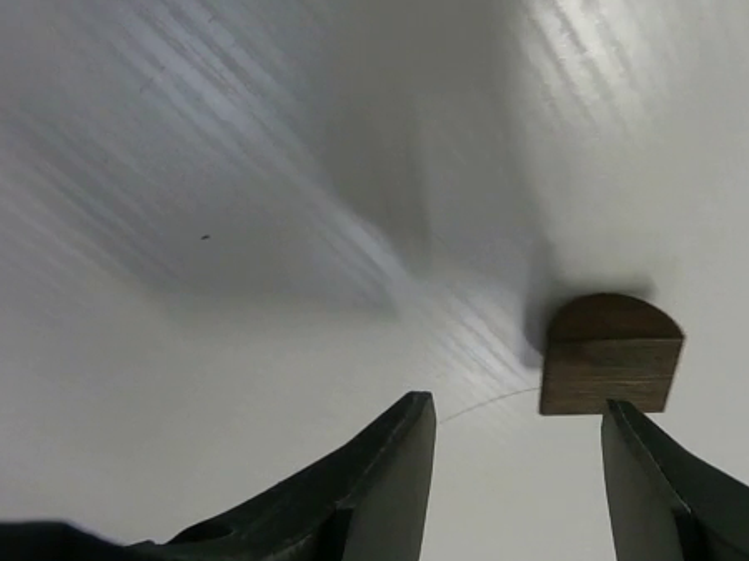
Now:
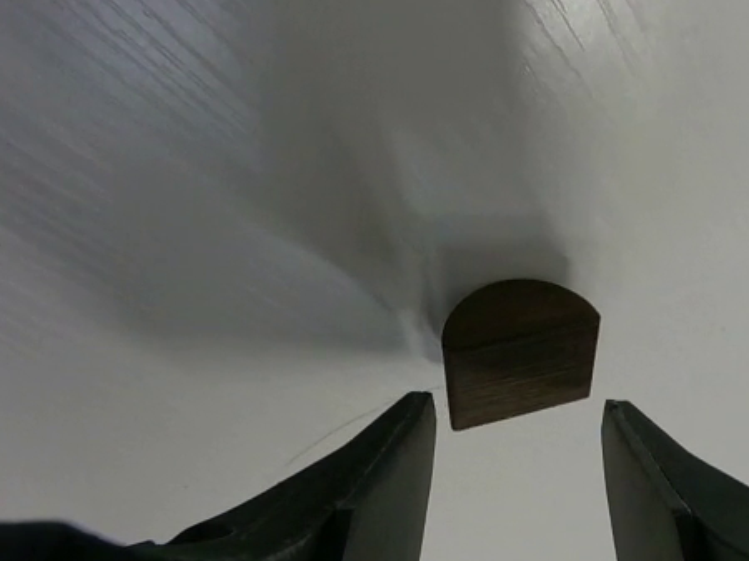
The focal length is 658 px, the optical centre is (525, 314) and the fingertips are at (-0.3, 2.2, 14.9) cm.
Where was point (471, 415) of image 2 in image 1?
[559, 404]
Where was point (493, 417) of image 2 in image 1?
[577, 409]
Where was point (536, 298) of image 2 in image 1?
[625, 310]
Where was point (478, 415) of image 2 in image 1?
[564, 405]
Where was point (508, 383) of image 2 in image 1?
[593, 381]
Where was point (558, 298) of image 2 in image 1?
[645, 313]
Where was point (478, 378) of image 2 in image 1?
[569, 371]
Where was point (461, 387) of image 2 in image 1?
[554, 376]
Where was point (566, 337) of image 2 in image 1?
[650, 348]
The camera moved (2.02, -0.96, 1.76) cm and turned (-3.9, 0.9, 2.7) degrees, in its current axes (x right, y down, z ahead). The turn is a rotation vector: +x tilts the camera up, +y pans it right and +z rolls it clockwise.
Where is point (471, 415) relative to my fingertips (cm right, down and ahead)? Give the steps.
Match in image 1: (559, 404)
Lens distortion: small
Corrected for the turn = (559, 404) rotated by (3.9, -0.9, -2.7) degrees = (552, 357)
Disparity in x = 552 − 471 = 81 px
Pixels from centre = 552 − 525 = 27 px
Depth = (focal length × move right − pixels from centre × move ahead) ÷ disparity = (658 × 2.02 − 27 × 1.76) ÷ 81 = (1329.16 − 47.52) ÷ 81 = 1281.64 ÷ 81 = 15.8 cm
Right of the camera = (x − centre x) × depth ÷ focal length = (471 − 525) × 15.8 ÷ 658 = -1.3 cm
Down from the camera = (y − centre y) × depth ÷ focal length = (415 − 314) × 15.8 ÷ 658 = 2.4 cm
Offset = (right, down, depth) − fingertips = (-1.3, 2.4, 15.8) − (-0.3, 2.2, 14.9) = (-1.0, 0.2, 0.9) cm
Between the fingers? yes
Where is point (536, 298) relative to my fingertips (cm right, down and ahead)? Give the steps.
Match in image 1: (625, 310)
Lens distortion: small
Corrected for the turn = (625, 310) rotated by (3.9, -0.9, -2.7) degrees = (613, 261)
Disparity in x = 613 − 536 = 77 px
Pixels from centre = 613 − 525 = 88 px
Depth = (focal length × move right − pixels from centre × move ahead) ÷ disparity = (658 × 2.02 − 88 × 1.76) ÷ 77 = (1329.16 − 154.88) ÷ 77 = 1174.28 ÷ 77 = 15.3 cm
Right of the camera = (x − centre x) × depth ÷ focal length = (536 − 525) × 15.3 ÷ 658 = 0.3 cm
Down from the camera = (y − centre y) × depth ÷ focal length = (298 − 314) × 15.3 ÷ 658 = -0.4 cm
Offset = (right, down, depth) − fingertips = (0.3, -0.4, 15.3) − (-0.3, 2.2, 14.9) = (0.6, -2.6, 0.4) cm
Between the fingers? no
